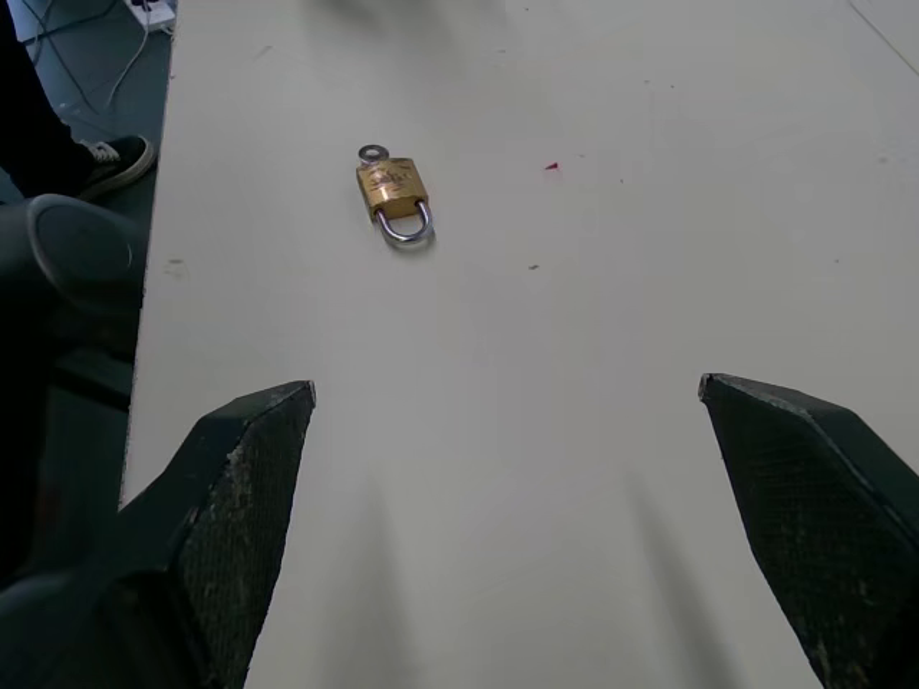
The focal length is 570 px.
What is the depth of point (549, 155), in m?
0.246
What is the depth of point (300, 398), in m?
0.098
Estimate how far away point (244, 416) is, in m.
0.079
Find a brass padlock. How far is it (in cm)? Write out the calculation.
Pixel: (394, 193)
Endpoints: (367, 203), (422, 183)
Span in the image = sqrt((422 - 367)^2 + (203 - 183)^2) = 59 px
Real span ≈ 2.3 cm
Distance from the camera = focal length * real span / span in the image = 570 * 2.3 / 59 = 22.2 cm
